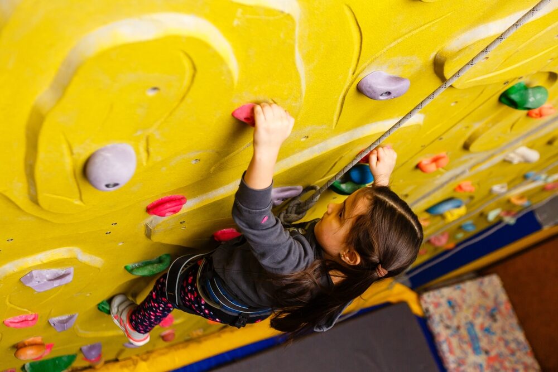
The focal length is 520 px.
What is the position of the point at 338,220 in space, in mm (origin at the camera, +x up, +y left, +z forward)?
(-57, -99, 864)

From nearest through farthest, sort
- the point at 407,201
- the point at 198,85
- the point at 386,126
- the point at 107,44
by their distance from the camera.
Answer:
the point at 107,44 → the point at 198,85 → the point at 386,126 → the point at 407,201

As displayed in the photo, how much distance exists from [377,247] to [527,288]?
5.89 ft

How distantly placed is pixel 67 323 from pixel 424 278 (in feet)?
5.50

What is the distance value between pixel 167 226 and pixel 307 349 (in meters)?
1.00

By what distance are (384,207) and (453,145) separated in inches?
17.7

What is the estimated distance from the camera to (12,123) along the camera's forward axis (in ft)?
1.65

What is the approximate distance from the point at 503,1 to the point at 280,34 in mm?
348

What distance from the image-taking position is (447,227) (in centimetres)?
188

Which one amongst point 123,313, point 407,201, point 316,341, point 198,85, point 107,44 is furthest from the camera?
point 316,341

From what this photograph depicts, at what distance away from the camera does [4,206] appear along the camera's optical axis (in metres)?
0.62

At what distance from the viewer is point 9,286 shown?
81 cm

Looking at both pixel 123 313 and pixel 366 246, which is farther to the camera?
pixel 123 313

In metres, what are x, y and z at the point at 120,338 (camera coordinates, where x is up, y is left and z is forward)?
(-0.40, 0.42, 1.37)

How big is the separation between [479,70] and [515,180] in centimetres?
95

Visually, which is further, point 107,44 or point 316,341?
point 316,341

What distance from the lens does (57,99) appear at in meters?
0.50

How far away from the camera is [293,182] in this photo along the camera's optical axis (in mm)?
969

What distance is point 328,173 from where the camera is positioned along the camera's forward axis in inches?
39.9

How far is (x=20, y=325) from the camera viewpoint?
96 cm

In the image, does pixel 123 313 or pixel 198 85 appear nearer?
pixel 198 85

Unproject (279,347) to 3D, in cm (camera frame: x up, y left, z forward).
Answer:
(-52, 0, 166)

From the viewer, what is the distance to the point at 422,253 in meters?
2.10
